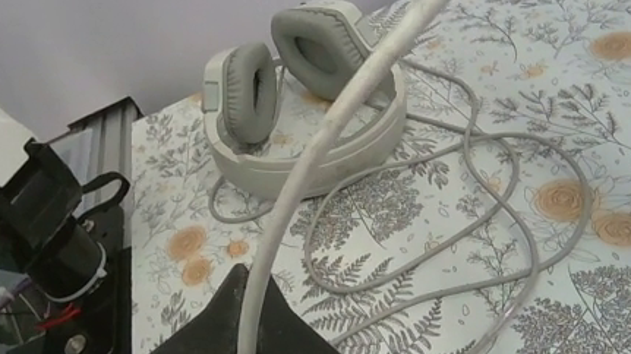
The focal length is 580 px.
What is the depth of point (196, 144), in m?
0.628
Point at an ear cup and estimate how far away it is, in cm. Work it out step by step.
Position in the image: (251, 92)
Endpoints: (249, 145), (252, 44)
Size in pixels = √((252 − 249)² + (145 − 44)²) = 101 px
Real size ≈ 9.5 cm
Depth = focal length × real size ÷ size in pixels = 580 × 9.5 ÷ 101 = 54.6 cm
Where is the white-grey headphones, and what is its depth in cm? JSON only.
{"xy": [322, 38], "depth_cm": 52.2}
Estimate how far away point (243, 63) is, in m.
0.526
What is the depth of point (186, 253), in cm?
50.6
